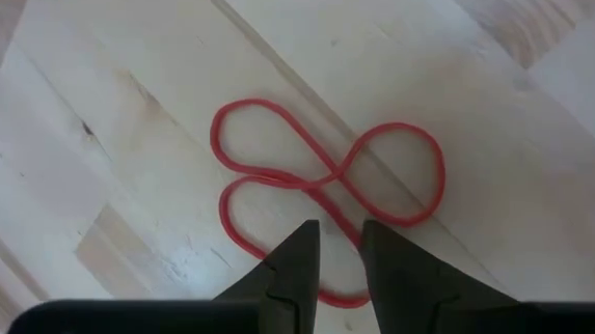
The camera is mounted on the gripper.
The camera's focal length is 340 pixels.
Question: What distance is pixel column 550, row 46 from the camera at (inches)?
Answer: 3.3 inches

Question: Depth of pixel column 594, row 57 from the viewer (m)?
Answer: 0.081 metres

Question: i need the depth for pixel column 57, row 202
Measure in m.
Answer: 0.155 metres

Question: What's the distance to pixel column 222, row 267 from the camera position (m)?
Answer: 0.132 metres

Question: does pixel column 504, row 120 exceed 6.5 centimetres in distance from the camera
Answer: yep

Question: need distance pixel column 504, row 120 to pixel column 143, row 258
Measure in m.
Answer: 0.143 metres

